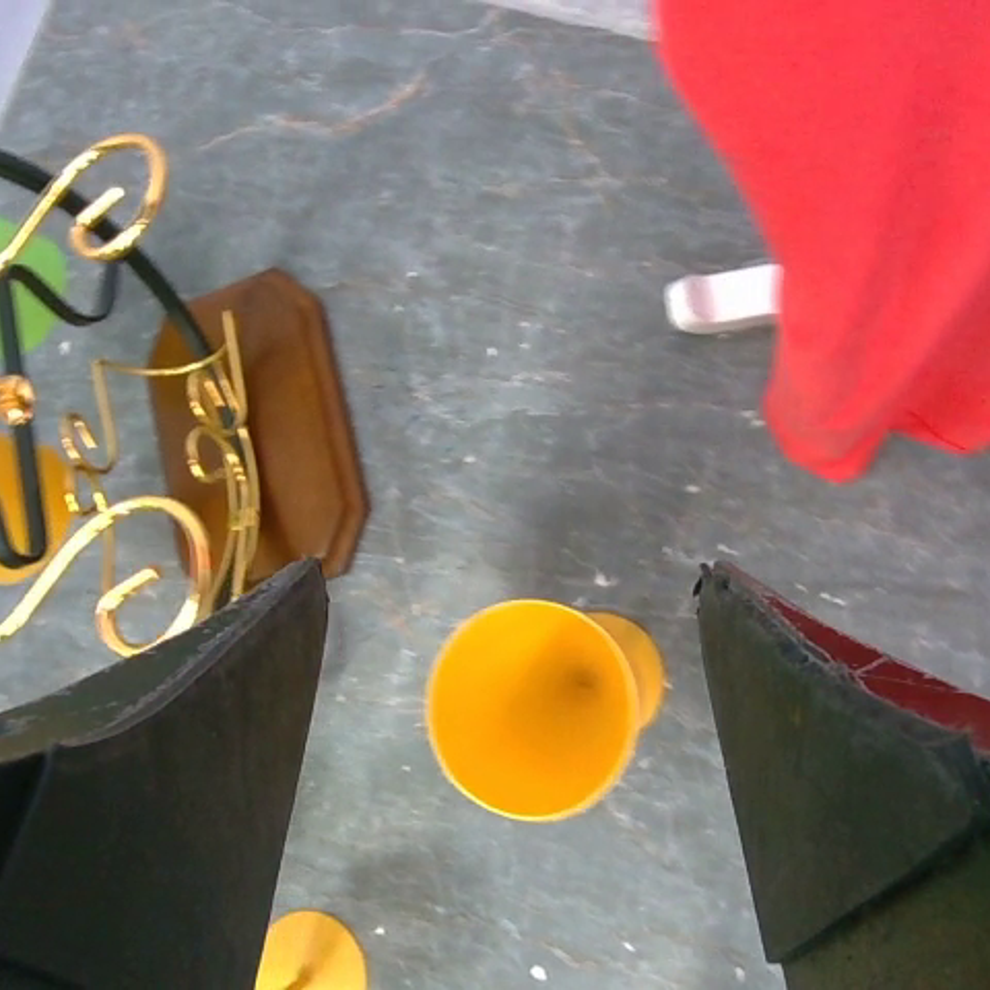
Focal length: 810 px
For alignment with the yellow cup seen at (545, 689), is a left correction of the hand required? no
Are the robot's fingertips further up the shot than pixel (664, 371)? no
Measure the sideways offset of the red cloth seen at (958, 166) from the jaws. 4.0 inches to the right
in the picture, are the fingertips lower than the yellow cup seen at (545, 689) no
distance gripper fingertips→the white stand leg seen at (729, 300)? 13.9 inches
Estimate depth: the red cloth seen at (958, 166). 7.1 inches
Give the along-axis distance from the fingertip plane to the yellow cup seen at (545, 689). 4.0 inches
